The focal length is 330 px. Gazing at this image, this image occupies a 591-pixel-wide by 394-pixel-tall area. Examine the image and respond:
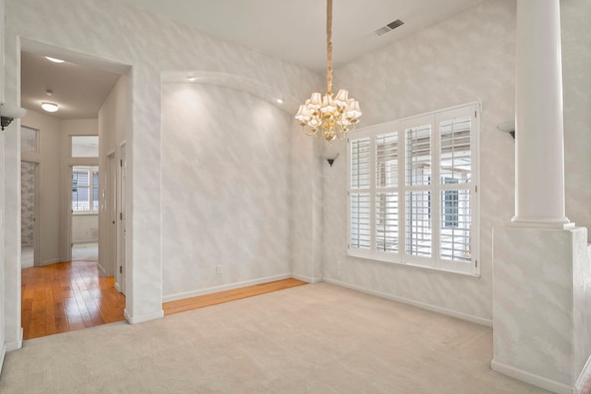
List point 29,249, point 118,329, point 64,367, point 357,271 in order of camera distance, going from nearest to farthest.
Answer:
point 64,367, point 118,329, point 357,271, point 29,249

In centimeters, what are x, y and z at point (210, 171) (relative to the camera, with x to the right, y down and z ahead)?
(-133, -40, 527)

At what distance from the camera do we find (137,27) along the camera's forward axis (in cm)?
402

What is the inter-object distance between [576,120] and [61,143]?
9518 mm

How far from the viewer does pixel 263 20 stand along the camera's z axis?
4.30m

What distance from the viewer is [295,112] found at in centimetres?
607

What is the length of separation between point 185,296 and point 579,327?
4.50 metres

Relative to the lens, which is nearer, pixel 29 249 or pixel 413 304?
pixel 413 304

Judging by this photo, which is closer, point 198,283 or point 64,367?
point 64,367

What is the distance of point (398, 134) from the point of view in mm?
4654

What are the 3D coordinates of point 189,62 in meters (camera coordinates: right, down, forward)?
(-1.39, -1.76, 4.43)

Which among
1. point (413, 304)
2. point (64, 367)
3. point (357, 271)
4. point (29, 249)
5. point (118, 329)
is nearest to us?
point (64, 367)

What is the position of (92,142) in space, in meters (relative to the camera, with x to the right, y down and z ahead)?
(-6.57, -1.77, 11.00)

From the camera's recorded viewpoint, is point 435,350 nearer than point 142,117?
Yes

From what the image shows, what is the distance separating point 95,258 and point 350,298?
6.58m

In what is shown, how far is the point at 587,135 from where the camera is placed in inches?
124

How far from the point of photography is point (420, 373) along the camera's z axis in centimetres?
269

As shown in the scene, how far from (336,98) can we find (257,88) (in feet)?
7.42

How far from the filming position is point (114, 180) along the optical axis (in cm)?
587

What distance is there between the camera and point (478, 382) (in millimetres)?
2541

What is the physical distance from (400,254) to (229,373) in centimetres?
283

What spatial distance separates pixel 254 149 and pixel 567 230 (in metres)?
4.42

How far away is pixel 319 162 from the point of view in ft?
19.4
